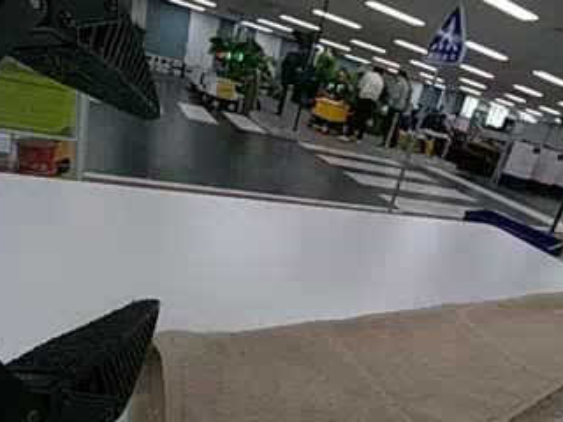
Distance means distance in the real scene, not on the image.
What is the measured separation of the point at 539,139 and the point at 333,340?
7.803 m

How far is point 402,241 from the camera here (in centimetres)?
72.8

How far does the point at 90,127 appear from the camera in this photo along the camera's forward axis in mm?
4461

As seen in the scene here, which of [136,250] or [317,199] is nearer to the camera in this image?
[136,250]

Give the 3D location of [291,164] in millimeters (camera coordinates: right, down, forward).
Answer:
(137, -626, 5120)

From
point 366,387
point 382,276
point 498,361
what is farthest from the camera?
point 382,276

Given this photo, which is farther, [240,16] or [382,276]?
[240,16]

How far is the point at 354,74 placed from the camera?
22.471 ft

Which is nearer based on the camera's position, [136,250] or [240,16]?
[136,250]

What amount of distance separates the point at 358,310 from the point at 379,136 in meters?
7.130

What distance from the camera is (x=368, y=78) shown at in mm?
6655

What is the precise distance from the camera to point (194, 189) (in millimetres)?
3299

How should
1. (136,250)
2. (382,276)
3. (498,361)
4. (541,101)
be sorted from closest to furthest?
1. (498,361)
2. (136,250)
3. (382,276)
4. (541,101)

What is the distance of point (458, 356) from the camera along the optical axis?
386mm

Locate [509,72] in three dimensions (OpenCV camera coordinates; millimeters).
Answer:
(3929, -2387, 6255)

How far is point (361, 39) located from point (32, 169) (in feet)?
21.095

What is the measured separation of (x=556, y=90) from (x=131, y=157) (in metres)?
6.996

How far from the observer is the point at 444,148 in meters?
7.021

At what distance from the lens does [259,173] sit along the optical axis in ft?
14.001

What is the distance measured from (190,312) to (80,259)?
0.147 meters

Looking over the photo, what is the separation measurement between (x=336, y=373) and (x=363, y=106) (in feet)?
22.814

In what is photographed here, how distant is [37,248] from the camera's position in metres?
0.437

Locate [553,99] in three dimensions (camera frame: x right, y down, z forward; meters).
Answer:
(4.801, -1.978, 6.345)
